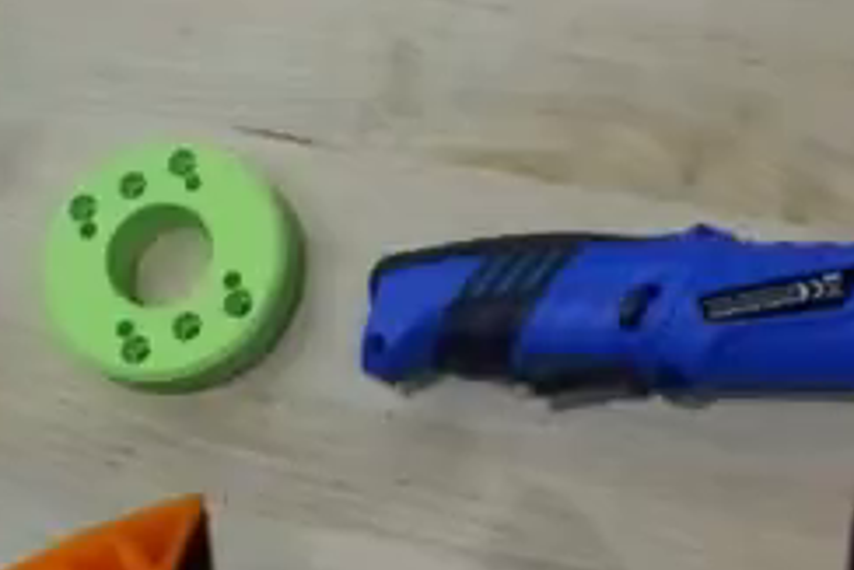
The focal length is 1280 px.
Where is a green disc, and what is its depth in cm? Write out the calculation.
Pixel: (173, 344)
Endpoints: (88, 355), (263, 180)
Apparent size = sqrt((263 - 88)**2 + (355 - 180)**2) = 247 px
Physical size ~ 8.5 cm
Depth = focal length * physical size / apparent size = 1280 * 8.5 / 247 = 44.0 cm
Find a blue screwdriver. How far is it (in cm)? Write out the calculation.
Pixel: (568, 316)
Endpoints: (729, 236), (729, 393)
Apparent size = 393 - 236 = 157 px
Physical size ~ 4.9 cm
Depth = focal length * physical size / apparent size = 1280 * 4.9 / 157 = 39.9 cm
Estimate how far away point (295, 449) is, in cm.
44.0
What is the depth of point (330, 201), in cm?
45.8
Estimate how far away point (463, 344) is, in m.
0.408
